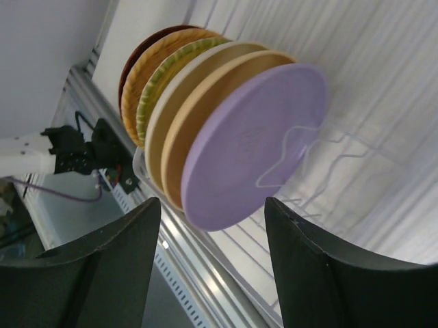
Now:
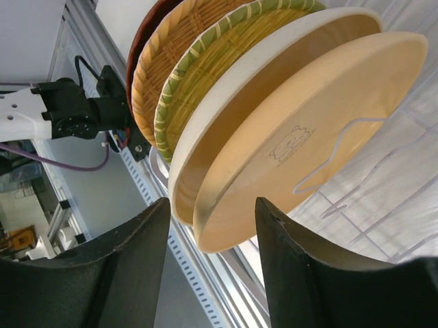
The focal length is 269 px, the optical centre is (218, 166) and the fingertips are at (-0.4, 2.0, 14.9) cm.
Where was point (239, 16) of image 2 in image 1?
[188, 48]
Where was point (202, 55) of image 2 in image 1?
[167, 72]
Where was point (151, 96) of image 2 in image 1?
[135, 104]
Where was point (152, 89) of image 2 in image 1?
[136, 99]
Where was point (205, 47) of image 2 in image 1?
[168, 67]
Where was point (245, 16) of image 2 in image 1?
[192, 49]
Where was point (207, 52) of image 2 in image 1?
[170, 71]
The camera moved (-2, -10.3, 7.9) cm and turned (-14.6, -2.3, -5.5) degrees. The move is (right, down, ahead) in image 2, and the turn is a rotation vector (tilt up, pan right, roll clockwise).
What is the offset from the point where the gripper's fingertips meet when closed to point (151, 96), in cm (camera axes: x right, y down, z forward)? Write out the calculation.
Same point in image 1: (135, 104)
Lens distortion: small
Without the rotation = (135, 104) rotated by (14.6, 2.3, 5.5) degrees = (149, 19)
Shift in y = 19 − 96 = -77 px
Pixels from centre = 19 − 166 = -147 px
Depth = (focal length × move down − pixels from centre × move ahead) / shift = (269 × (-10.3) − (-147) × 7.9) / (-77) = (-2770.7 − (-1161.3)) / (-77) = -1609.4 / (-77) = 20.9 cm
Right of the camera = (x − centre x) × depth / focal length = (151 − 218) × 20.9 / 269 = -5.2 cm
Down from the camera = (y − centre y) × depth / focal length = (96 − 166) × 20.9 / 269 = -5.4 cm
From the fingertips = (right, down, depth) − fingertips = (-5.2, -5.4, 20.9) − (-0.4, 2.0, 14.9) = (-4.8, -7.4, 6.0) cm
Is that point where the fingertips would close? no
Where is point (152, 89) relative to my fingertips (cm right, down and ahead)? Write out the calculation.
Same point in image 1: (136, 99)
Lens distortion: small
Without the rotation = (136, 99) rotated by (14.6, 2.3, 5.5) degrees = (150, 13)
Shift in y = 13 − 89 = -76 px
Pixels from centre = 13 − 166 = -153 px
Depth = (focal length × move down − pixels from centre × move ahead) / shift = (269 × (-10.3) − (-153) × 7.9) / (-76) = (-2770.7 − (-1208.7)) / (-76) = -1562 / (-76) = 20.6 cm
Right of the camera = (x − centre x) × depth / focal length = (152 − 218) × 20.6 / 269 = -5.1 cm
Down from the camera = (y − centre y) × depth / focal length = (89 − 166) × 20.6 / 269 = -5.9 cm
From the fingertips = (right, down, depth) − fingertips = (-5.1, -5.9, 20.6) − (-0.4, 2.0, 14.9) = (-4.7, -7.9, 5.7) cm
Is that point where the fingertips would close? no
